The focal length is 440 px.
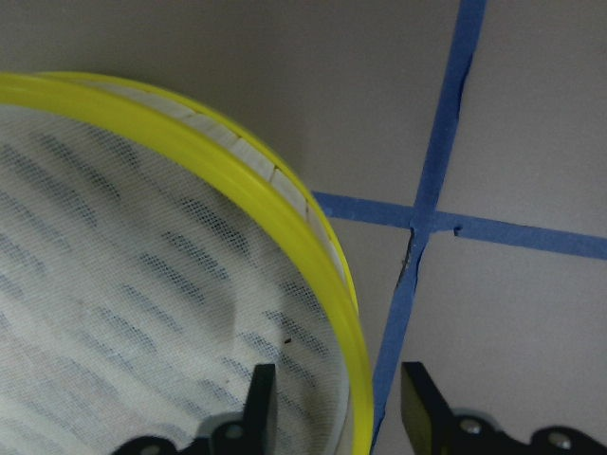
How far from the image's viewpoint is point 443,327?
7.96 inches

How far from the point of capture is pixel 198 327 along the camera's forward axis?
0.561ft

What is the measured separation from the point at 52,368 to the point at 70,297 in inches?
1.33

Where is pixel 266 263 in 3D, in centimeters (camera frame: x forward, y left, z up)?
(16.3, 1.6, -1.5)

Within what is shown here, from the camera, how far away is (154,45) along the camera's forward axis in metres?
0.16

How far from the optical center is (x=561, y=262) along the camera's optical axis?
0.19m

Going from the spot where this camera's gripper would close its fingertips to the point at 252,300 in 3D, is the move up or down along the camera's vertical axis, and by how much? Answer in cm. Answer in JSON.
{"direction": "up", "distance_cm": 3.1}

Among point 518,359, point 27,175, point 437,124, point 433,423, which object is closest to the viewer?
point 433,423

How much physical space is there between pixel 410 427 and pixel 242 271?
0.260ft

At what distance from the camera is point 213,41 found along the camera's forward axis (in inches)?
6.43

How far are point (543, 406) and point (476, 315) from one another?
0.214ft

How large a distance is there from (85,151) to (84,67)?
0.04 m

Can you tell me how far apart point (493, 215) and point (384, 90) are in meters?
0.07

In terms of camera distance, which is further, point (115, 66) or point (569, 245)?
point (569, 245)

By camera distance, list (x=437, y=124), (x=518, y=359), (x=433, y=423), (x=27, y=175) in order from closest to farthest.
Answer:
(x=433, y=423), (x=27, y=175), (x=437, y=124), (x=518, y=359)

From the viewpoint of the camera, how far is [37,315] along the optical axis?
0.17m

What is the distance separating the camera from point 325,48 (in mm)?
165

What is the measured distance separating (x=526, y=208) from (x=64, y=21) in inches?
7.73

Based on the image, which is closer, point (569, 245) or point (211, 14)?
point (211, 14)

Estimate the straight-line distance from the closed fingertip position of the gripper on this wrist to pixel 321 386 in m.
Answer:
0.02

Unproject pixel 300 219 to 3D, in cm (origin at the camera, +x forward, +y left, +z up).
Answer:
(12.6, 0.3, 0.1)

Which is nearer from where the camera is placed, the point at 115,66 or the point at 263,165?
the point at 263,165

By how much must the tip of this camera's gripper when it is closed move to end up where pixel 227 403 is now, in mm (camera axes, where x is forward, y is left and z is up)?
(22, 45, -14)

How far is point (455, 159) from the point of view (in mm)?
180

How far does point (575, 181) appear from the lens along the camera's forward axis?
18.4 centimetres

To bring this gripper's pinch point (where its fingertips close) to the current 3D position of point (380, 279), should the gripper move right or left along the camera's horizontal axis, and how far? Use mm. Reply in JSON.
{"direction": "right", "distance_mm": 21}

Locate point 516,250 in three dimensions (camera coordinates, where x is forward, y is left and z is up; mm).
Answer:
(192, -91, -11)
